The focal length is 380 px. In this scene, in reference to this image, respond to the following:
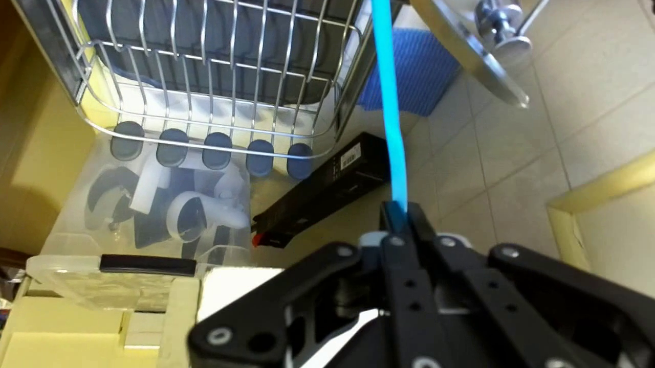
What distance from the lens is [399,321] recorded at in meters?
0.08

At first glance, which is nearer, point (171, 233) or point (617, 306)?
point (617, 306)

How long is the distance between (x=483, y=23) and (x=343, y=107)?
0.24 m

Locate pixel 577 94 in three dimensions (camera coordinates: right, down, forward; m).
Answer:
(0.234, -0.086, 0.355)

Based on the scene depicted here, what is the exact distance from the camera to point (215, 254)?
65.0cm

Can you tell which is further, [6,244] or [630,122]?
[6,244]

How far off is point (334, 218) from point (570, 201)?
2.037ft

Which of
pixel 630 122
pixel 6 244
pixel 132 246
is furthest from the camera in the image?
pixel 6 244

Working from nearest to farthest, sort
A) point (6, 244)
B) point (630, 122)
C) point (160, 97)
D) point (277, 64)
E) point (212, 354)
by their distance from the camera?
point (212, 354) < point (630, 122) < point (277, 64) < point (160, 97) < point (6, 244)

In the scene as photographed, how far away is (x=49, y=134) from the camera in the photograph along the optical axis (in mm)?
1137

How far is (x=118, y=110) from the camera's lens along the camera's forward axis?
523mm

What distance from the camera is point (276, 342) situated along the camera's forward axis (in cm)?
8.6

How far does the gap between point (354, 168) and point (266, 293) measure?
594mm

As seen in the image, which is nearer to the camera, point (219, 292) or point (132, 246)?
point (219, 292)

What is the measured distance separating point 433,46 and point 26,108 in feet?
4.02

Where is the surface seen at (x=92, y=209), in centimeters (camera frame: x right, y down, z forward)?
(-37.2, 3.9, 58.8)

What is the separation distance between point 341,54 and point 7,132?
1.15 meters

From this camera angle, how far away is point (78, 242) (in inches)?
21.35

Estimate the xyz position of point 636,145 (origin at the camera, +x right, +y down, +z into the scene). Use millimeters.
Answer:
(244, -32, 300)

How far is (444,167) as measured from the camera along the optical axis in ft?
1.81

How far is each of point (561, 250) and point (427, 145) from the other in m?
0.30

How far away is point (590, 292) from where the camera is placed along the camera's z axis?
0.328 feet

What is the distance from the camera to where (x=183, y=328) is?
0.25 m
